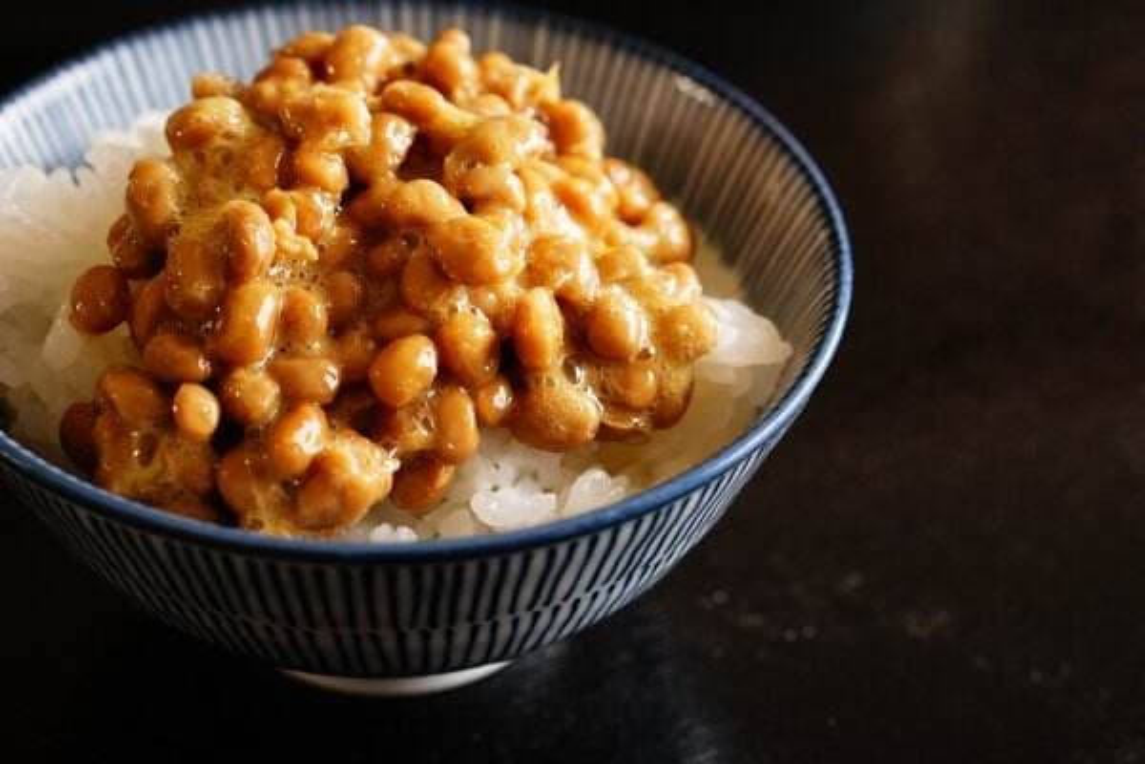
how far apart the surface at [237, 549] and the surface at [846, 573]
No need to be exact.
about 12 centimeters
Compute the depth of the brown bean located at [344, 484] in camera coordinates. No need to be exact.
about 26 centimeters
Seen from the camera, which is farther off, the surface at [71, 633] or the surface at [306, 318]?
the surface at [71, 633]
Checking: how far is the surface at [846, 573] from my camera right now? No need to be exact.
about 33 centimeters
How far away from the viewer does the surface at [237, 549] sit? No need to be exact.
about 24 centimeters
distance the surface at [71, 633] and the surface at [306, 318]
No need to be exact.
about 7 centimeters
